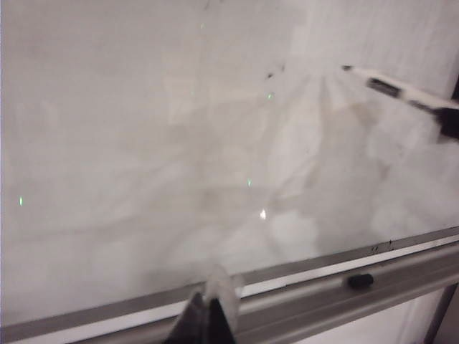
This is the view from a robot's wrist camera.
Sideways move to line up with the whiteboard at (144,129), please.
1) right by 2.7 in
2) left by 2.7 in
2)
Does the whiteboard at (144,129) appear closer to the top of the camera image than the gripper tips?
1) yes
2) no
1)
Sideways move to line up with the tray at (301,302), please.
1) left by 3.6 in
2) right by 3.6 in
2)
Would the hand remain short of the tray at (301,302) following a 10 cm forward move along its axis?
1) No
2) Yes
2)
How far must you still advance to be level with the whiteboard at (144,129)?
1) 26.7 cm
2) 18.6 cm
2)
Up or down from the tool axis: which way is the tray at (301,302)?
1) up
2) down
2)
